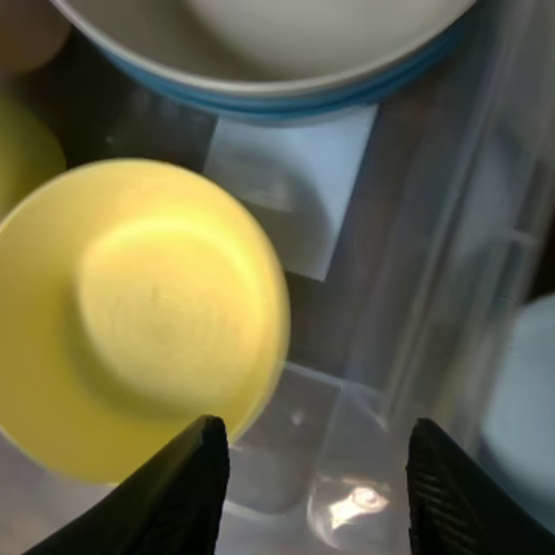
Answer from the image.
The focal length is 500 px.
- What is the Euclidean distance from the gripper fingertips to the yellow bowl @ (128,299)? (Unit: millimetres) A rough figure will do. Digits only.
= 133
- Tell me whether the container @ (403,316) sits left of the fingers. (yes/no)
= No.
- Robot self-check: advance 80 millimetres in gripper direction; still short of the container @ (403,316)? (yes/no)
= Yes.
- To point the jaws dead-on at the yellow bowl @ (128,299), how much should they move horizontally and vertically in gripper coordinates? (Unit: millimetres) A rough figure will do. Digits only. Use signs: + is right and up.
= (-75, -22)
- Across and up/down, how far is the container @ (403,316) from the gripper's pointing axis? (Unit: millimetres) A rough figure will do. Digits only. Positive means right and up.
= (43, -46)
